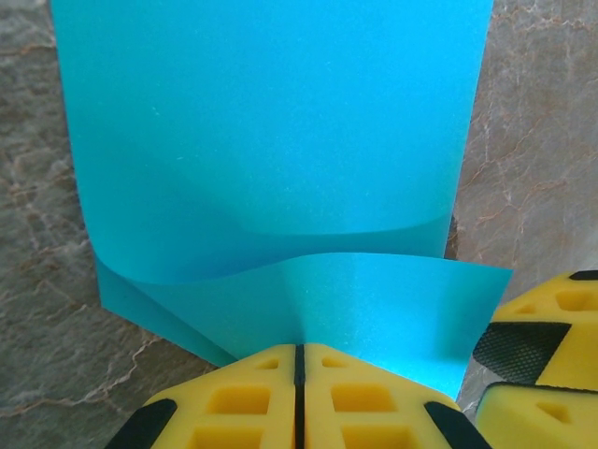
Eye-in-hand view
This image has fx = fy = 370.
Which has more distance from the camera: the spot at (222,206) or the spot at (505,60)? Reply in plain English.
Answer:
The spot at (505,60), by depth.
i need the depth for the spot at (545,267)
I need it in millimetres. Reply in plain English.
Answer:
About 158 millimeters from the camera.
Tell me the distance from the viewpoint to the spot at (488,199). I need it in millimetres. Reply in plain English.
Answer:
Close to 122 millimeters.
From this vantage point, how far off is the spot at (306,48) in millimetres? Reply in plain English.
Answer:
Close to 73 millimeters.
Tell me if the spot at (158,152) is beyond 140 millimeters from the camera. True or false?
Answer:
False
